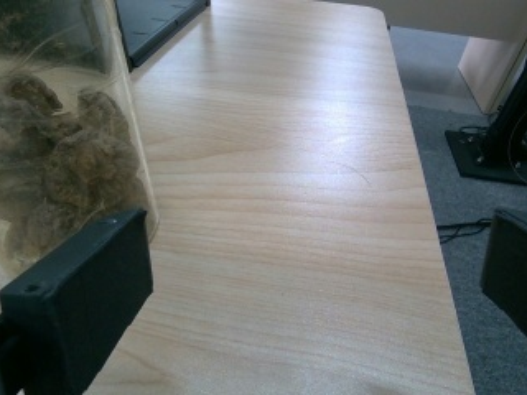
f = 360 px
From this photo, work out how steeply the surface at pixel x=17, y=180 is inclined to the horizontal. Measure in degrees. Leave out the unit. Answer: 86
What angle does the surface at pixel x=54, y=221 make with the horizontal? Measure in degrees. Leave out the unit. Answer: 82
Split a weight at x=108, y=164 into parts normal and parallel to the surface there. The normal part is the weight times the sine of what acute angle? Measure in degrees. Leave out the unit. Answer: 5
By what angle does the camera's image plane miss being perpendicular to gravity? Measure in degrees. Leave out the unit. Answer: 47
